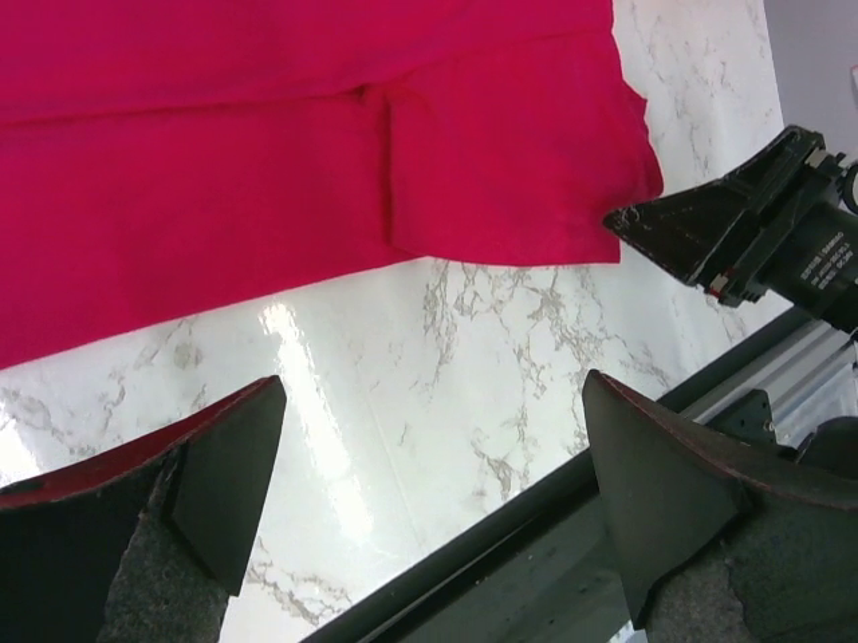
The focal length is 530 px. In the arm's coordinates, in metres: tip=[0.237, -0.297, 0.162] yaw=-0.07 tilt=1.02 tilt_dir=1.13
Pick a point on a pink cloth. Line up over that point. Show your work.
Pink cloth: at (216, 153)
Spot straight below the gripper: (289, 369)
Error right in the image ≈ -0.039 m
Error up in the image ≈ 0.105 m
Image right, in the arm's axes = (cos(yaw), sin(yaw)) = (cos(-0.07), sin(-0.07)) = (0.998, -0.070)
Image up, in the arm's axes = (-sin(yaw), cos(yaw)) = (0.070, 0.998)
Move = error right * image right + error up * image up = -0.039 * (0.998, -0.070) + 0.105 * (0.070, 0.998) = (-0.032, 0.108) m
Target = tip + move = (0.237, -0.297) + (-0.032, 0.108) = (0.205, -0.189) m
Length of the move = sqrt((-0.032)^2 + 0.108^2) = 0.113 m
Lined up before the move (within 0.02 m)? 0.113 >= 0.02, so no
